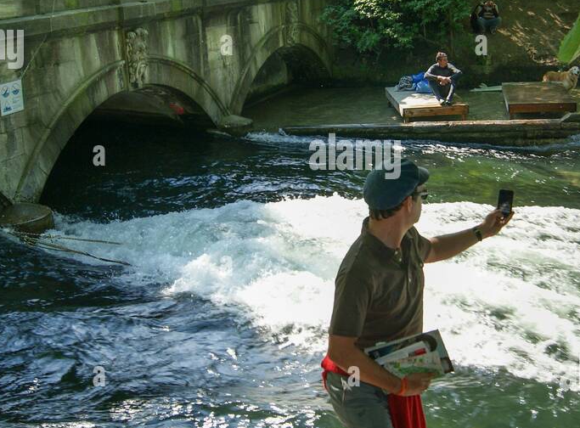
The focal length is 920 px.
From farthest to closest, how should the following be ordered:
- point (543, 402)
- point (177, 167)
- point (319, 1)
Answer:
point (319, 1)
point (177, 167)
point (543, 402)

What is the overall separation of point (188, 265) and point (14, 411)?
3.48 metres

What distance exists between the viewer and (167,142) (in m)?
17.2

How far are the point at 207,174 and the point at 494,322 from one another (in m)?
7.23

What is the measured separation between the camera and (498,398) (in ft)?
24.7

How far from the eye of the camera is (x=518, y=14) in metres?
22.8

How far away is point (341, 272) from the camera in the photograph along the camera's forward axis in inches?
146

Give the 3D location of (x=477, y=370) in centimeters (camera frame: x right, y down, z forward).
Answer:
(165, 138, 806)

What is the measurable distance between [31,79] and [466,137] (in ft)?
26.3

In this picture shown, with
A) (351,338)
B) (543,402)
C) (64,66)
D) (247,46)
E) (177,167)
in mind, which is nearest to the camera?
(351,338)

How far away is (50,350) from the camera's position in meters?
8.81

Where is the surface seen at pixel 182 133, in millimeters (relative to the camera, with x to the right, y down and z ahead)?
(-2046, -1534, 17756)

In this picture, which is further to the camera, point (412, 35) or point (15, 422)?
point (412, 35)

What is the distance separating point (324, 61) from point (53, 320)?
14.1 m

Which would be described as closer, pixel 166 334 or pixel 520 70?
pixel 166 334

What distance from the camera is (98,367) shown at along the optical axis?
332 inches

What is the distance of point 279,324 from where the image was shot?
924 centimetres

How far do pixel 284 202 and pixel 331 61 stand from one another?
10267 mm

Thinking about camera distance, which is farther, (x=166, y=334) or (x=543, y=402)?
(x=166, y=334)

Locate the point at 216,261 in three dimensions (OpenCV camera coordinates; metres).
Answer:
(-0.85, 0.56, 10.84)

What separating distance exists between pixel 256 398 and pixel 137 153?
9.55 metres

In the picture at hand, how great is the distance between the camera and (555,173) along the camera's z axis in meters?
14.9

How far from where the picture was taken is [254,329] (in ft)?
30.2
